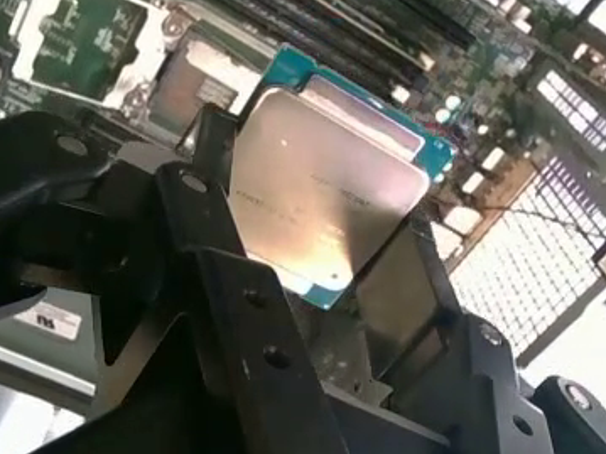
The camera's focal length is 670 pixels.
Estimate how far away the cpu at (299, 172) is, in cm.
14.4
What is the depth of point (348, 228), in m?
0.146
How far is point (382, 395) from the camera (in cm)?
12.7
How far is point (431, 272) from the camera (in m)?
0.134
